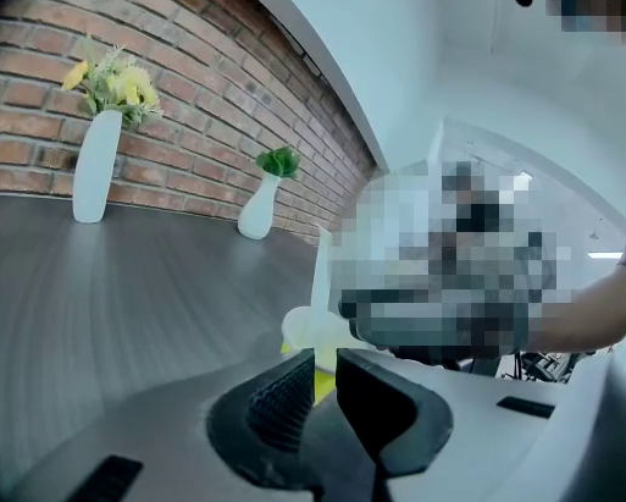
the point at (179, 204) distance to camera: 0.50m
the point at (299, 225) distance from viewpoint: 1.01m
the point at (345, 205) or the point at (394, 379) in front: the point at (394, 379)
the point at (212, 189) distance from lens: 0.56m
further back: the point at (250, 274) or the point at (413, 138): the point at (413, 138)
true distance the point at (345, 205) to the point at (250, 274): 1.09m
